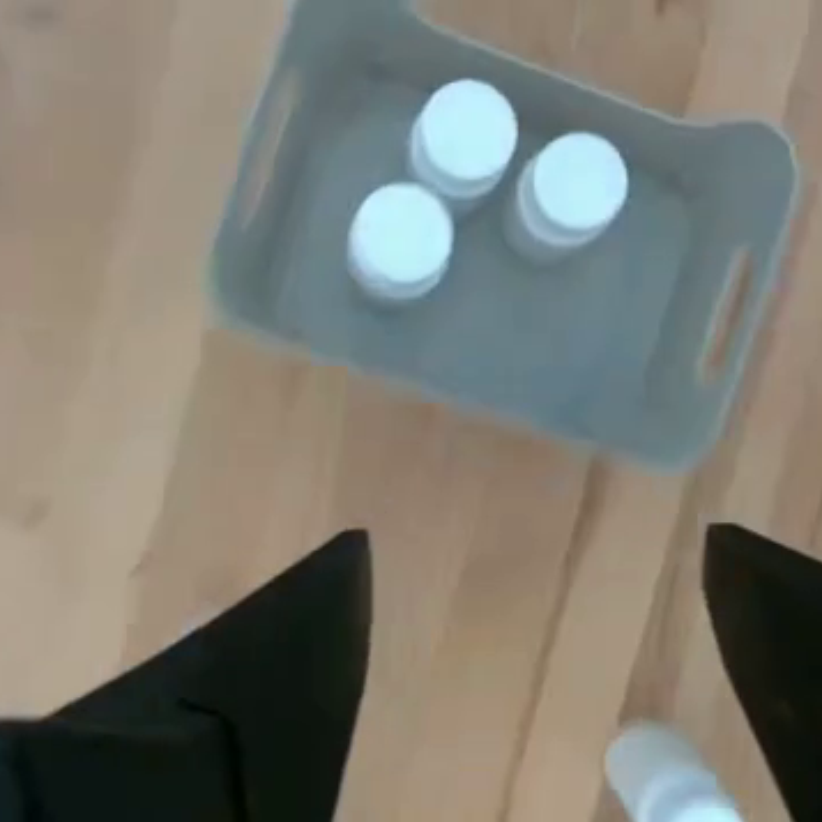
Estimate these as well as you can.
Gripper needs to face the white cap at (399,242). What's the shift across and up/down?
34 mm left, 24 mm up.
my fingertips and the bottle at (567,201): how far apart?
196 mm.
How far forward of the tool tip is the white cap at (399,242), along the tool axis?
177 mm.
